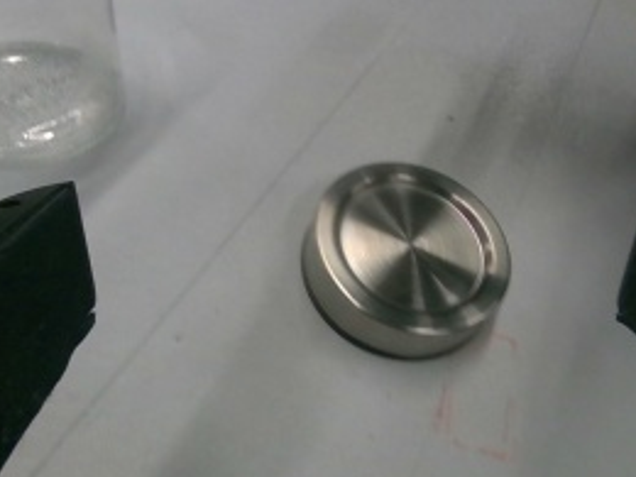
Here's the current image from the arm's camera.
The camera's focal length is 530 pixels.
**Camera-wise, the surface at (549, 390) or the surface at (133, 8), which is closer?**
The closer one is the surface at (549, 390).

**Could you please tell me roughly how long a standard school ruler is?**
About 30 centimetres

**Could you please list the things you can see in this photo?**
There is a round metal lid, part of a clear glass container, and dark gripper fingers at the edges, all over a whitish surface with faint red marks.

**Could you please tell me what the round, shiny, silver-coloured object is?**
A metal lid

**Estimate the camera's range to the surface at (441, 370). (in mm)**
I'd estimate 179 mm.

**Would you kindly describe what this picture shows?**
A gripper's camera looks down at a shiny, round metal lid resting on a whitish surface, with a clear glass container partly visible at the upper left.

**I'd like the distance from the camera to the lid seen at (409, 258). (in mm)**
Roughly 182 mm.

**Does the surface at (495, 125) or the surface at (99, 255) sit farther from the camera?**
The surface at (495, 125) is more distant.

